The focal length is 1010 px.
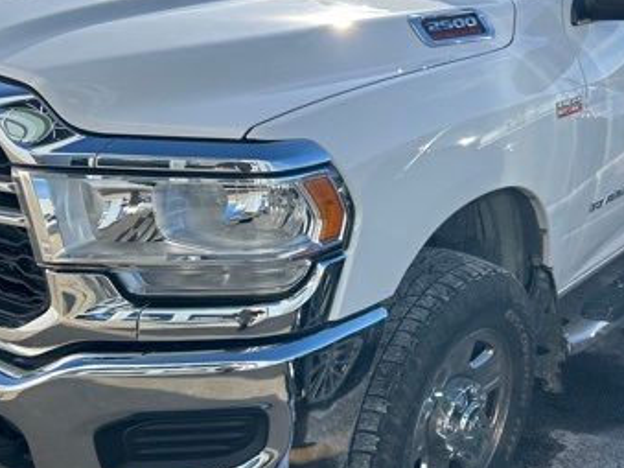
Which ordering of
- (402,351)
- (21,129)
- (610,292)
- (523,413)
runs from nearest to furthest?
(21,129) → (402,351) → (523,413) → (610,292)

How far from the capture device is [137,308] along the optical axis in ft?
6.66

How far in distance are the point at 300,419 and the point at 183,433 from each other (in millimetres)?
246

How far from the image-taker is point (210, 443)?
213 centimetres

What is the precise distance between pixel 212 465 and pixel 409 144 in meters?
0.83

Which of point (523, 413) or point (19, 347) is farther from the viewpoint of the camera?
point (523, 413)

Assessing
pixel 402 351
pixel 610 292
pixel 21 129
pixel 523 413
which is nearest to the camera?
pixel 21 129

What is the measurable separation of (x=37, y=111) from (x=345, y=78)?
69cm

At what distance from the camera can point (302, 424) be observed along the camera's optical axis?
214 centimetres

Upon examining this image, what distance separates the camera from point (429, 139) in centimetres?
238

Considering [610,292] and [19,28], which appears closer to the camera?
[19,28]

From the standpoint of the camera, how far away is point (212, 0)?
274 cm

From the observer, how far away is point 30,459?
2.17 meters

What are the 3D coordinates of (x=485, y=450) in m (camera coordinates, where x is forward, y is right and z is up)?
(2.91, 0.50, -0.63)

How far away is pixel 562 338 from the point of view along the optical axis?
3.24 meters

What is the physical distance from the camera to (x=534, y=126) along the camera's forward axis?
280 centimetres

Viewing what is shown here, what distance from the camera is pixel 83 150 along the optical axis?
1971 millimetres

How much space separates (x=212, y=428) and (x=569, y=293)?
2.05 m

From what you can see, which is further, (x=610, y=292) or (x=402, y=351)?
(x=610, y=292)

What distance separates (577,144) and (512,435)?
2.97 ft

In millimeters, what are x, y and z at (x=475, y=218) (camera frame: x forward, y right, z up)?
(2953, 485, 46)

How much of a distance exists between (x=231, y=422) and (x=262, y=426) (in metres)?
0.07

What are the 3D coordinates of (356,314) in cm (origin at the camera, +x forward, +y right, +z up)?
(221, 10, -18)
